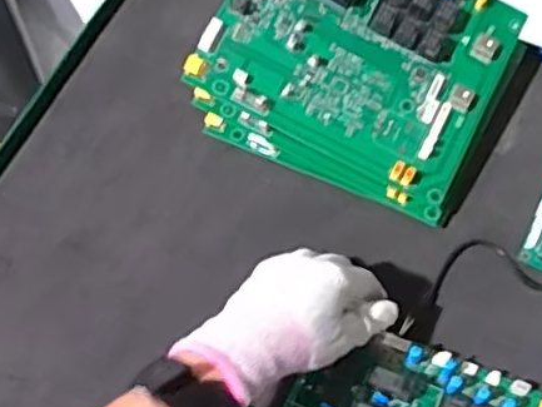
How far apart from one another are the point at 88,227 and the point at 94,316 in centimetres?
7.4

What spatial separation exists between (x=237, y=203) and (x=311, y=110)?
9.2cm

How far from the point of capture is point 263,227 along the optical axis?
22.05 inches

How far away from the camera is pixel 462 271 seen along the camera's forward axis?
0.520 meters

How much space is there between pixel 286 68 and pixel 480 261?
19.7 centimetres

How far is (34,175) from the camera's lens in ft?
1.971

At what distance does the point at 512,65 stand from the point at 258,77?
0.197 metres

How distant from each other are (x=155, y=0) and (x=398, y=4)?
21.1 cm

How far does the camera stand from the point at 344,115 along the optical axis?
53.8 cm

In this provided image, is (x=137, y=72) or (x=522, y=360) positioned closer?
(x=522, y=360)

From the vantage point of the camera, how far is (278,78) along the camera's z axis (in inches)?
21.31

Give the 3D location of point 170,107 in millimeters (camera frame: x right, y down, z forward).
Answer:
(-72, -72, 608)

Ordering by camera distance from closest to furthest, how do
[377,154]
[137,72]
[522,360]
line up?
[522,360] < [377,154] < [137,72]

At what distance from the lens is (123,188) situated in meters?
0.586

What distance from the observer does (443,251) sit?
0.528 m

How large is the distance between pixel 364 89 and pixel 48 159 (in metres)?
0.249

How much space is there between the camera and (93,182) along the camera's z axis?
593 millimetres

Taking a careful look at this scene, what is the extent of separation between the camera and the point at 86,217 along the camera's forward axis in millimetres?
577

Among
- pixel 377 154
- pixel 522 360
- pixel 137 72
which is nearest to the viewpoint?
pixel 522 360

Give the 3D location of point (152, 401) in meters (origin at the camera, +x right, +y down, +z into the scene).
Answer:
(-0.056, 0.098, 0.362)

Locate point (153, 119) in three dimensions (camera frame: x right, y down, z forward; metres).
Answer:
(-0.086, -0.062, 0.607)

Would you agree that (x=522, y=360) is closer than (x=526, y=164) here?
Yes

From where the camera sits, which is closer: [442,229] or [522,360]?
[522,360]
